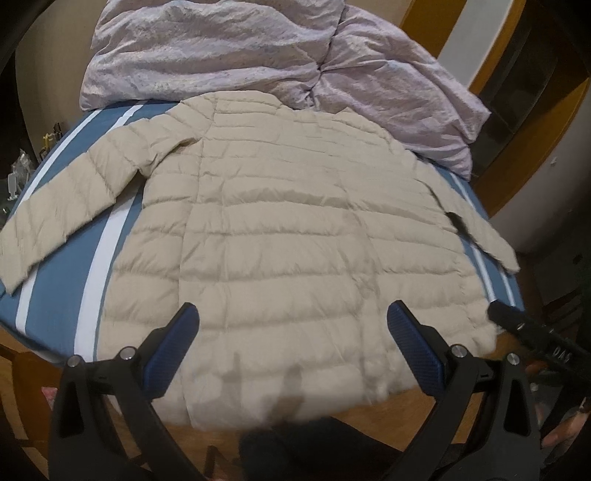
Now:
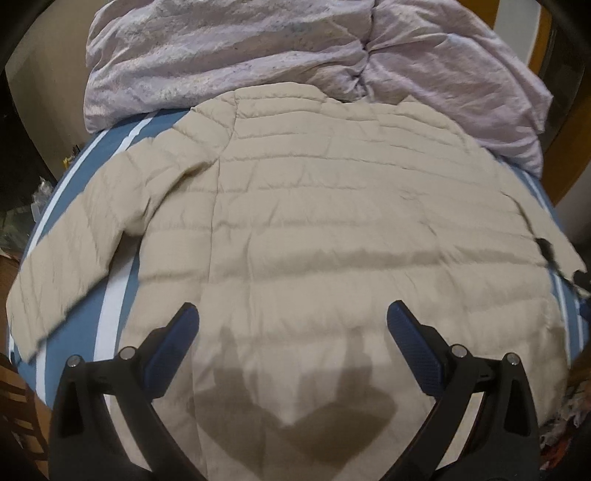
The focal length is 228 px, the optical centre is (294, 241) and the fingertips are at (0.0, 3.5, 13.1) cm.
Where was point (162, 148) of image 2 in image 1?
[161, 125]
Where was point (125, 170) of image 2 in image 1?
[132, 136]
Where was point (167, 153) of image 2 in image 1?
[165, 129]
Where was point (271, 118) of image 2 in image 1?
[240, 115]
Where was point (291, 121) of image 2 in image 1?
[254, 119]
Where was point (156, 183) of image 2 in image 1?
[160, 146]
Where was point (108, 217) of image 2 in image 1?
[122, 162]
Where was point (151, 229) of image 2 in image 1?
[156, 173]
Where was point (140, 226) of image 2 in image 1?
[148, 170]
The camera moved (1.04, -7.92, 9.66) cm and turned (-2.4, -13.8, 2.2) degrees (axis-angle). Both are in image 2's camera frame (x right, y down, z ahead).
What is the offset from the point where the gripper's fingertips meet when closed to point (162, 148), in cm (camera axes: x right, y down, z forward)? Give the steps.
Same point in image 1: (161, 125)
Lens distortion: too large to triangulate
Depth by eye ~ 23.0 cm
Right of the camera ~ -16.3 cm
Down from the camera ~ -11.5 cm
From the fingertips = (right, down, depth) - fingertips = (-16.3, -11.5, 23.0) - (0.0, 3.5, 13.1) = (-16.3, -15.0, 9.9) cm
Between the fingers? no
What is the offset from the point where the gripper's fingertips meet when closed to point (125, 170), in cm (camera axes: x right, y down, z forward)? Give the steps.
Same point in image 1: (132, 136)
Lens distortion: too large to triangulate
Depth by eye ~ 20.2 cm
Right of the camera ~ -19.7 cm
Down from the camera ~ -8.3 cm
From the fingertips = (right, down, depth) - fingertips = (-19.7, -8.3, 20.2) - (0.0, 3.5, 13.1) = (-19.7, -11.8, 7.1) cm
Between the fingers? no
